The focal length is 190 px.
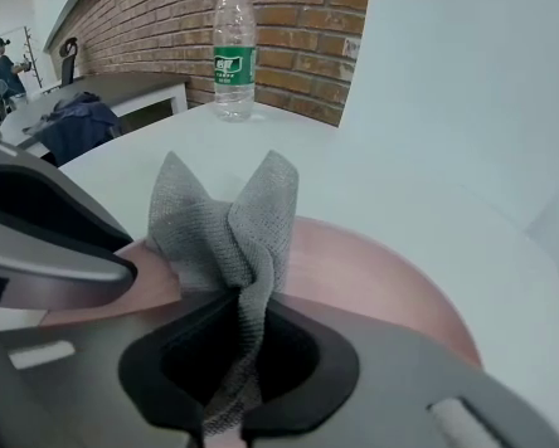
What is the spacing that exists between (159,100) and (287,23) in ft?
1.724

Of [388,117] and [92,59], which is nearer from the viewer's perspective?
[388,117]

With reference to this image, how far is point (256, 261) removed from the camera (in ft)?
0.366

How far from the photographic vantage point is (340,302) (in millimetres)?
123

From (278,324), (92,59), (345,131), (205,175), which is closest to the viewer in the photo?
(278,324)

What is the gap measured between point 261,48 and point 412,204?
1.813ft

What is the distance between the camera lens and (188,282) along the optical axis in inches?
4.60

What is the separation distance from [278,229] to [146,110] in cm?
86.2

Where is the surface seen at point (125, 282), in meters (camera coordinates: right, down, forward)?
(-0.072, 0.031, 0.072)

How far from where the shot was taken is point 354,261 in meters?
0.126

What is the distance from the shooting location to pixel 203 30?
410mm

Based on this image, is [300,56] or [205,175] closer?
[205,175]

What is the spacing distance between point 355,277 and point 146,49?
1.148m

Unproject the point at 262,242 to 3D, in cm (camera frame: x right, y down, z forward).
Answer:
(-1.0, 1.1, 11.5)

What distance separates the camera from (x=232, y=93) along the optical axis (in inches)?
9.44

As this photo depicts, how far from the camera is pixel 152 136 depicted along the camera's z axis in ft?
0.743

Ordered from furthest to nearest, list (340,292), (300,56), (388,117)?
(300,56) → (388,117) → (340,292)

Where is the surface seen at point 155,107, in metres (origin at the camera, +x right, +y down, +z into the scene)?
(-0.518, -0.492, 0.603)

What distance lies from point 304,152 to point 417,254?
17.6 cm

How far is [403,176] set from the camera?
248mm

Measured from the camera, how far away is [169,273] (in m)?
0.114

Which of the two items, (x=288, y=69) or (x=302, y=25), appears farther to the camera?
(x=288, y=69)

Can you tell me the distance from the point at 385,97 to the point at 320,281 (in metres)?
0.294
